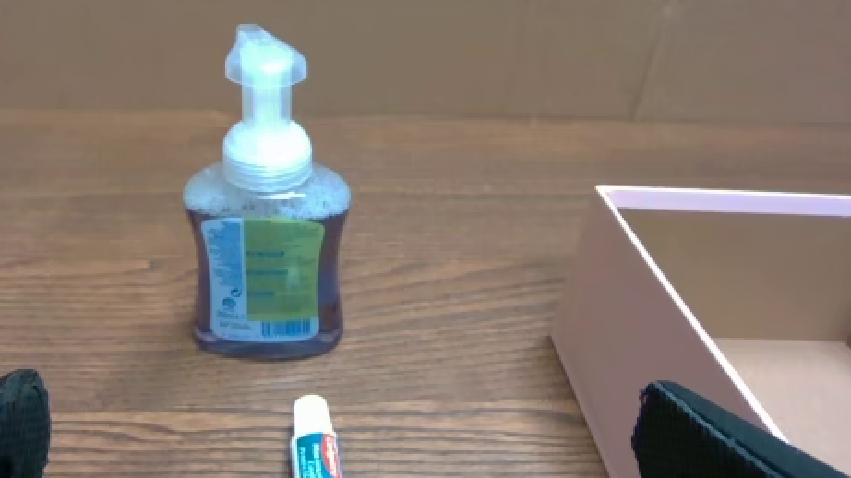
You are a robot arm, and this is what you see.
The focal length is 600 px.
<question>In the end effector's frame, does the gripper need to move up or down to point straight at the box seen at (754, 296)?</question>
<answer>down</answer>
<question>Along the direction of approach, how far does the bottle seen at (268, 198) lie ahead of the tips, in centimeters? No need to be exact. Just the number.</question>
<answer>18</answer>
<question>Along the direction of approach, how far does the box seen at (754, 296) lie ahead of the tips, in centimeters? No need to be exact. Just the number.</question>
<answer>22</answer>
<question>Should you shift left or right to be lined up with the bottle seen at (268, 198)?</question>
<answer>left</answer>
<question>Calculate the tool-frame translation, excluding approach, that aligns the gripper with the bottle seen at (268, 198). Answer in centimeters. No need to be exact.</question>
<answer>left 4 and down 5</answer>
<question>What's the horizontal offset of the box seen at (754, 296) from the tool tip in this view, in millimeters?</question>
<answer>right 239</answer>
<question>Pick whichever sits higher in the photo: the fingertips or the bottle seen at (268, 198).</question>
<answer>the bottle seen at (268, 198)</answer>
